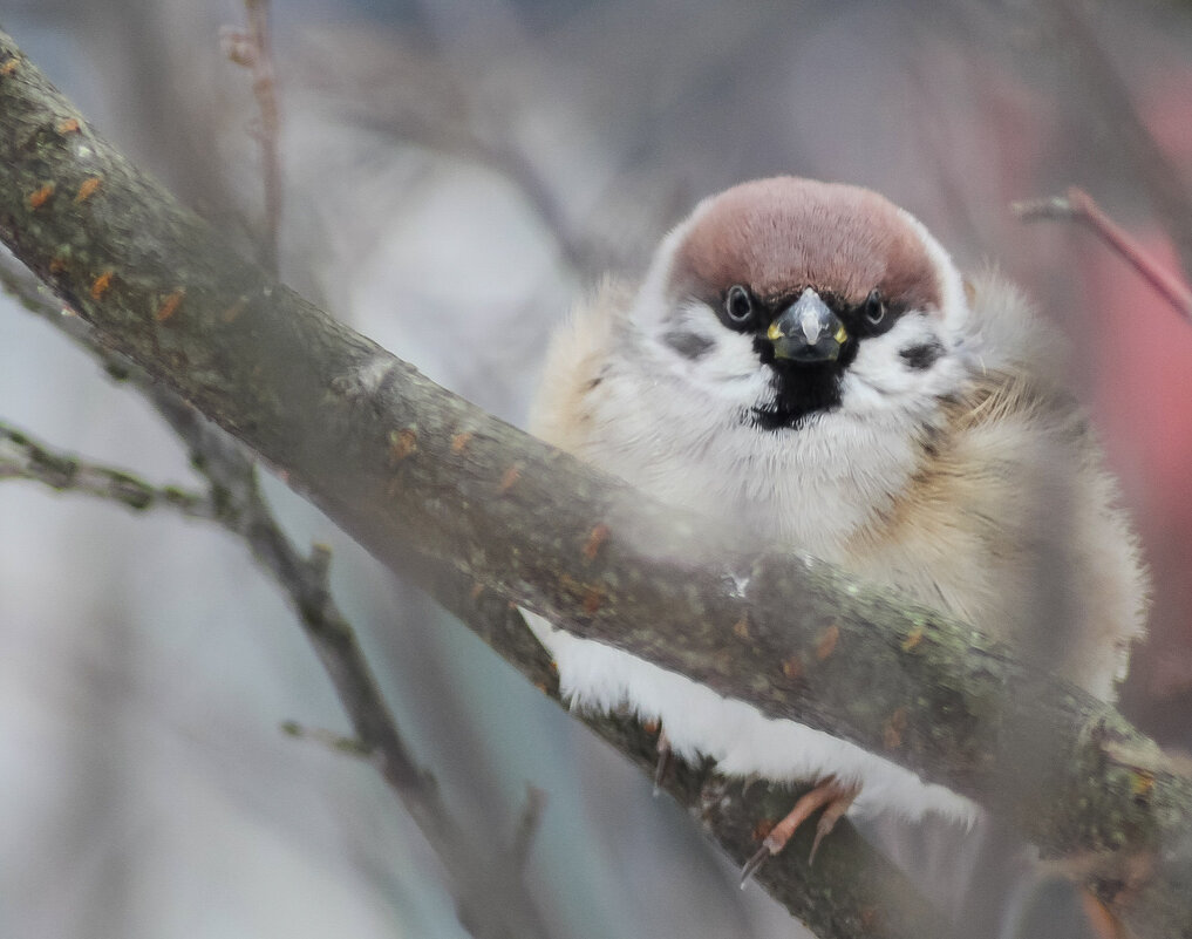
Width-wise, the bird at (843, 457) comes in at 2.7 inches.
